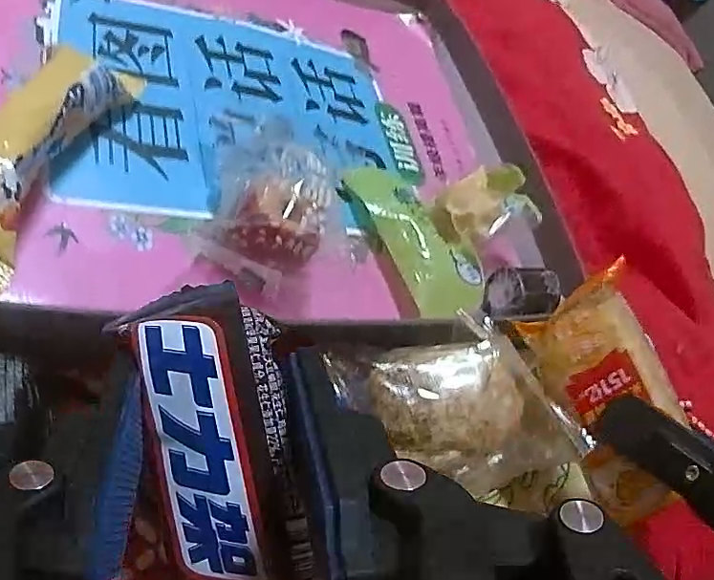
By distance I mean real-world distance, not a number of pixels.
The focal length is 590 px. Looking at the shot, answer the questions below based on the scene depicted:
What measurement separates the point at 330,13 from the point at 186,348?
0.263 m

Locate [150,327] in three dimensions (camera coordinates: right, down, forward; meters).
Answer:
(-0.038, 0.007, 0.105)

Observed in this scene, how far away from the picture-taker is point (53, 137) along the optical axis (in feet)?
0.475

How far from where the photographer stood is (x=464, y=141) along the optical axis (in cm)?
32.0

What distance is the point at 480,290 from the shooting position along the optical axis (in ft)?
0.771

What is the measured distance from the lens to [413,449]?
0.154 metres

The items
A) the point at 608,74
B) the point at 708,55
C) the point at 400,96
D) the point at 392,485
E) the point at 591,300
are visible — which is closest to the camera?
the point at 392,485

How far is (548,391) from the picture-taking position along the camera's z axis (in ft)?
0.661

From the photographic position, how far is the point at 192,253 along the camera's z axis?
0.188 meters

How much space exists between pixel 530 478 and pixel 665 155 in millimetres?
456

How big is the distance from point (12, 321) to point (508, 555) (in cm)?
11.3

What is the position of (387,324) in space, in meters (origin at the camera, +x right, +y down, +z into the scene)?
(0.010, 0.011, 0.184)

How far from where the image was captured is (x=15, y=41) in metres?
0.180

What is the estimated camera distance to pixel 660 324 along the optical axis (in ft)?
1.153

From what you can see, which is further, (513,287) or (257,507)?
(513,287)

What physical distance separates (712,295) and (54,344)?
0.500 meters

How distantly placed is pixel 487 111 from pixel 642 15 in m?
1.216

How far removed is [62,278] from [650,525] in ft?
0.931

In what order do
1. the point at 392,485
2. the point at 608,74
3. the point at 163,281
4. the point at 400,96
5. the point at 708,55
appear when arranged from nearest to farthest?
the point at 392,485
the point at 163,281
the point at 400,96
the point at 608,74
the point at 708,55

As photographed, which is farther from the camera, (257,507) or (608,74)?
(608,74)

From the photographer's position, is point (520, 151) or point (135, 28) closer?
point (135, 28)

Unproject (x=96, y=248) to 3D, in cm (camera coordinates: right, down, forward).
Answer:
(-7.9, -1.2, 16.8)

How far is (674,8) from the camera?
4.330 ft
